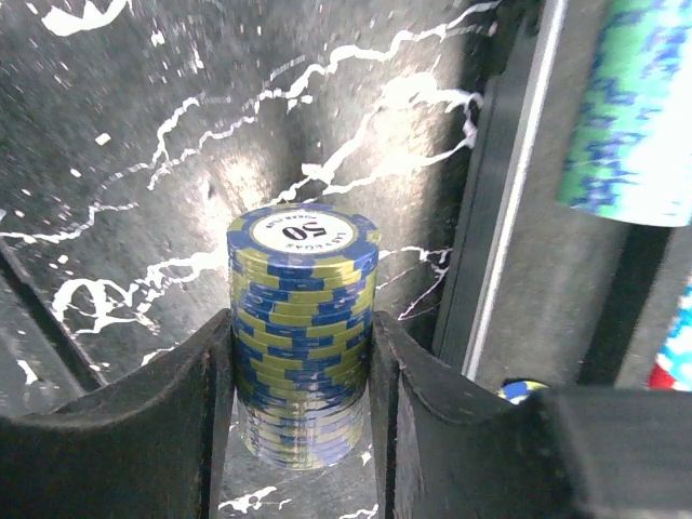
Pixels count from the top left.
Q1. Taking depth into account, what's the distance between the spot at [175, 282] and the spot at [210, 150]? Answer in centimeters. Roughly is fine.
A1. 6

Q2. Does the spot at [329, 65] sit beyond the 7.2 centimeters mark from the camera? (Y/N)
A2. Y.

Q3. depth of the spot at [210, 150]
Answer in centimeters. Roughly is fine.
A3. 19

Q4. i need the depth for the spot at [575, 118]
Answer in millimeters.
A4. 141

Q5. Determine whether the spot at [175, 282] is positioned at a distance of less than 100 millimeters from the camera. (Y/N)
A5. N.

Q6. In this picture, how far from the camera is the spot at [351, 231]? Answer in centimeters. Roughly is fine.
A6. 13

